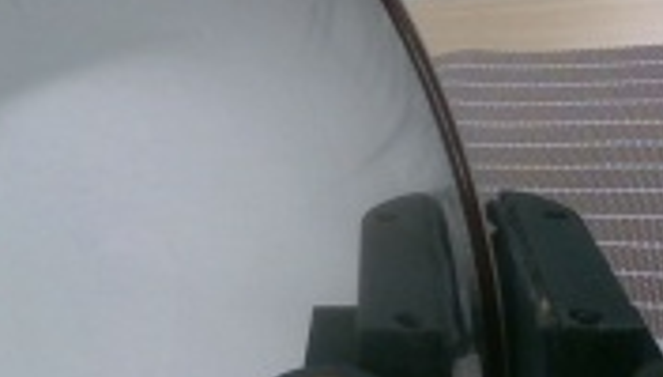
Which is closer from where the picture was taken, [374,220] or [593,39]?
[374,220]

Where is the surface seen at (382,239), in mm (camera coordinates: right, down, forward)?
(6, 6, 93)

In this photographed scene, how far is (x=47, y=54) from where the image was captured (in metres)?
0.174

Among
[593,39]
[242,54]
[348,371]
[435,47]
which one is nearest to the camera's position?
[348,371]

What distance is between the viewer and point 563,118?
33.6 centimetres

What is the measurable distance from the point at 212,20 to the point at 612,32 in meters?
0.269

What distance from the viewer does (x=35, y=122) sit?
0.180m

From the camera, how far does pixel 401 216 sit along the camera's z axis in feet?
0.327

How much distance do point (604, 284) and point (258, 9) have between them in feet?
0.265

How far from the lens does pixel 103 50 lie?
0.169 m

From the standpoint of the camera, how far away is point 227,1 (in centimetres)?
14.3

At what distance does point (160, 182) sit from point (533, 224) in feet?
0.316

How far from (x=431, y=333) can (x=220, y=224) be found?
3.73 inches

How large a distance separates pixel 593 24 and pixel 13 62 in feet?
0.921

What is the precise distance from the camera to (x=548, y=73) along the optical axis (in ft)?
1.181

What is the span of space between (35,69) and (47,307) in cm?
5.1

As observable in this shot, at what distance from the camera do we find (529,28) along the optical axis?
1.285ft

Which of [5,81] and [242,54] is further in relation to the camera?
[5,81]

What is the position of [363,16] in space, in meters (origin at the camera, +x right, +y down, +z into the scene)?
(0.005, -0.025, 0.119)

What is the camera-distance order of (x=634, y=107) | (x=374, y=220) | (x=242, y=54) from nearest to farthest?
(x=374, y=220)
(x=242, y=54)
(x=634, y=107)

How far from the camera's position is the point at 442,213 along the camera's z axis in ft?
0.342

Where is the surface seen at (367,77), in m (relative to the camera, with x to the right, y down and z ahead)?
(0.006, -0.017, 0.123)
